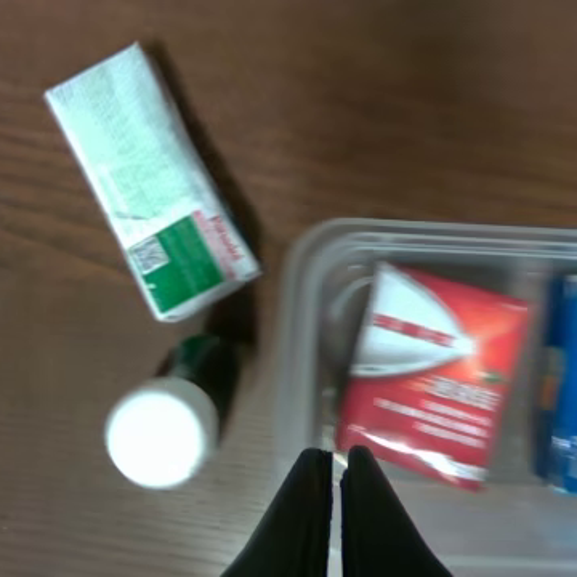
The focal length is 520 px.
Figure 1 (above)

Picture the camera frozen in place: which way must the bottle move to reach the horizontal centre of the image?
right
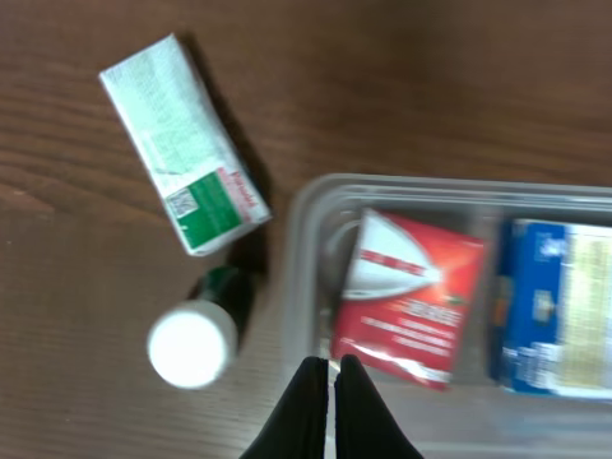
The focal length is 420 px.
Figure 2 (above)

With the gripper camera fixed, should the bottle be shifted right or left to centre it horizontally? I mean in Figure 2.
right
